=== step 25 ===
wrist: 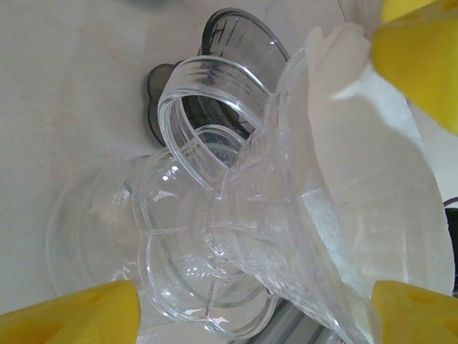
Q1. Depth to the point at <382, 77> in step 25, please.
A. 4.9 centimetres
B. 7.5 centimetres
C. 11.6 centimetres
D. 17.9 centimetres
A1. C.

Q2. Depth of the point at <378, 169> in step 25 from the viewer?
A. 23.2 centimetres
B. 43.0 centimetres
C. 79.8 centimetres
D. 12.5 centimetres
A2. D.

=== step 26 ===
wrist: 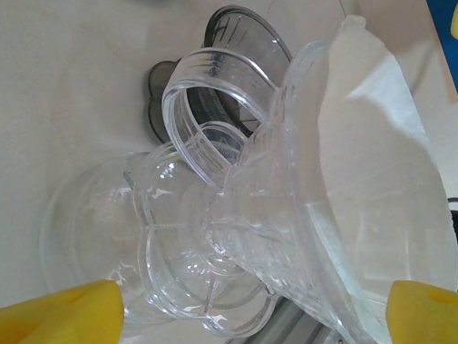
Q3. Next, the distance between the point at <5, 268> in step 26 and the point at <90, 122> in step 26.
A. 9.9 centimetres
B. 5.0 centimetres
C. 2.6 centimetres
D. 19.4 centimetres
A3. A.

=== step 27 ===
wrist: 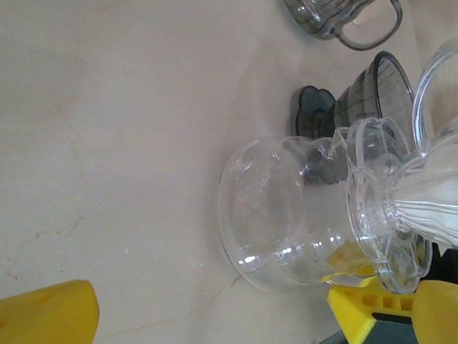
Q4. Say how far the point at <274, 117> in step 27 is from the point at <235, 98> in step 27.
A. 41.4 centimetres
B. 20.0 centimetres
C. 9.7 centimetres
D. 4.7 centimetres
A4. D.

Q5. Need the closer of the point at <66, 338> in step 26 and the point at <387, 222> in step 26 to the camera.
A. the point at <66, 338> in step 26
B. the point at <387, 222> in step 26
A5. A.

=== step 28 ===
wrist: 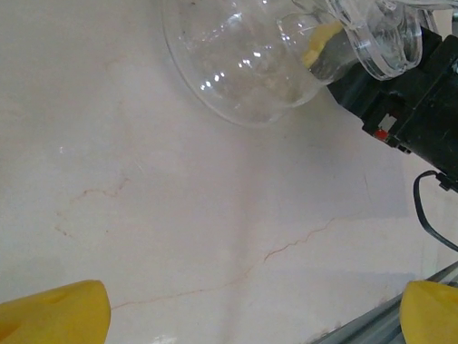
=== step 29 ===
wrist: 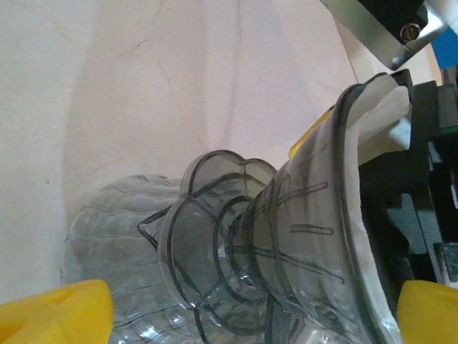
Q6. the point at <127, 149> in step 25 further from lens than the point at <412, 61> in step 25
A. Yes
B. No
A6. A.

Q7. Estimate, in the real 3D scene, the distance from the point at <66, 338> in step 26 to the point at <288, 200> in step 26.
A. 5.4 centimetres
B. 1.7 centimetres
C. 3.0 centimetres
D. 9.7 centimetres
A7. A.

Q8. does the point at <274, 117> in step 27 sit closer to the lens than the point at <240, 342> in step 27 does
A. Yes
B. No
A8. B.

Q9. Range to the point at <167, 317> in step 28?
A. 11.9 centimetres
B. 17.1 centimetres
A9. B.

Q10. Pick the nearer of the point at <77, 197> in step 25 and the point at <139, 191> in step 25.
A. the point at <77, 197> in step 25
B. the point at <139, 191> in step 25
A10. B.

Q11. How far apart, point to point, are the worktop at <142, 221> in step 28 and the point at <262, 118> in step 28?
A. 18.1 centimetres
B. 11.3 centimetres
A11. B.

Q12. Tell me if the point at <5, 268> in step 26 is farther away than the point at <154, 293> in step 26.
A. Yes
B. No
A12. A.

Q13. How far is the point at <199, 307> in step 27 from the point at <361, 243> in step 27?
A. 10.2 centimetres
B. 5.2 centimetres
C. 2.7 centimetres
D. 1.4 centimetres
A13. A.

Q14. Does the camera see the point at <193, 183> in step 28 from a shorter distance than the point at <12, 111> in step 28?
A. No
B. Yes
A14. A.

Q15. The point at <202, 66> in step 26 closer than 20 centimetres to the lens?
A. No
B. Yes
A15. B.

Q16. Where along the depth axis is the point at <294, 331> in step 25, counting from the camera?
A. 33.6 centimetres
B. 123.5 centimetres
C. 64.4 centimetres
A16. A.

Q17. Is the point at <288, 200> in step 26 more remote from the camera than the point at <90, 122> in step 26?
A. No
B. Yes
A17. A.

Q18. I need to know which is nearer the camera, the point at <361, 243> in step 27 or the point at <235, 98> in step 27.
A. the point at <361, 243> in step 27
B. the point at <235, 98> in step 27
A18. A.

